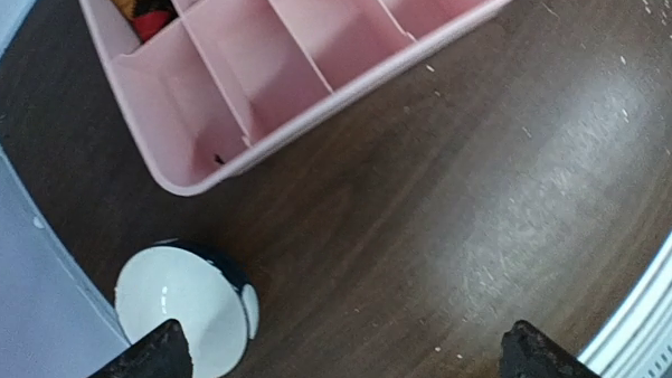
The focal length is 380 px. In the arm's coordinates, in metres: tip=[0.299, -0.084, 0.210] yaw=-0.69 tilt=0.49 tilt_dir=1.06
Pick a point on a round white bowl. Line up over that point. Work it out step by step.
Round white bowl: pixel (187, 310)
Where the gripper would land: (369, 236)
Offset right in the image ≈ -0.132 m
Offset up in the image ≈ -0.055 m
Image right, in the arm's axes = (cos(yaw), sin(yaw)) = (cos(-0.69), sin(-0.69)) = (0.771, -0.637)
Image up, in the arm's axes = (-sin(yaw), cos(yaw)) = (0.637, 0.771)
Move = offset right · image right + offset up · image up = -0.132 · (0.771, -0.637) + (-0.055) · (0.637, 0.771) = (-0.137, 0.042) m
New position = tip + move = (0.299, -0.084) + (-0.137, 0.042) = (0.162, -0.042) m
Distance to move = √((-0.137)² + 0.042²) = 0.143 m
Lined up to begin with (within 0.02 m)? 0.143 ≥ 0.02, so no
